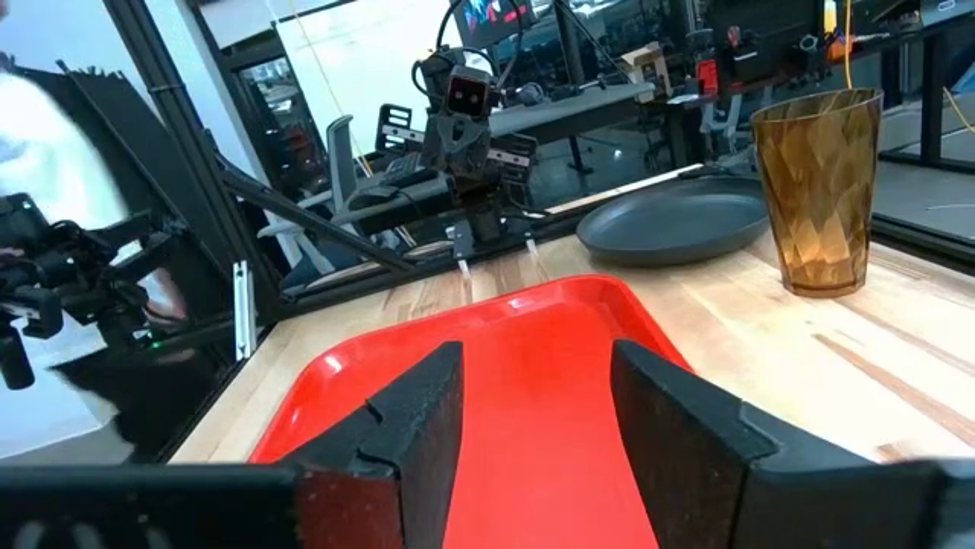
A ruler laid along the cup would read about 0.174 metres.
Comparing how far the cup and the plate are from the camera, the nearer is the cup.
